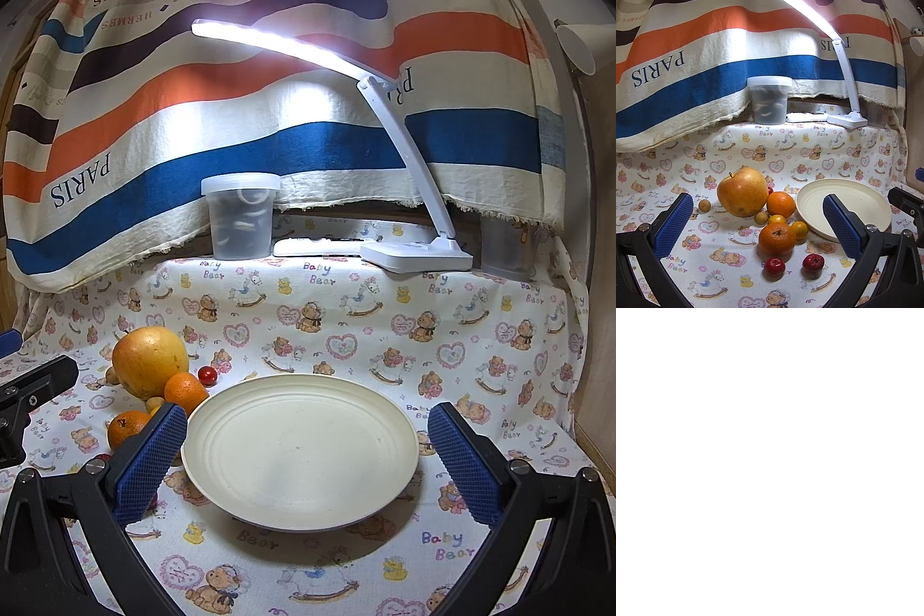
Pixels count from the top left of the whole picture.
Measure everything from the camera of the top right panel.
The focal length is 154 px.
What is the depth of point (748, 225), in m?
0.234
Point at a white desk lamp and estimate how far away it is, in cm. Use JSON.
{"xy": [845, 118], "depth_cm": 33.9}
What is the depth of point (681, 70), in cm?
24.9
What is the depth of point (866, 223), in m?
0.199
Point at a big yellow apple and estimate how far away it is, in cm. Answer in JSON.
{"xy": [743, 191], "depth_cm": 22.0}
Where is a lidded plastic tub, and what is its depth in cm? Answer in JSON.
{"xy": [769, 100], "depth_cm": 31.9}
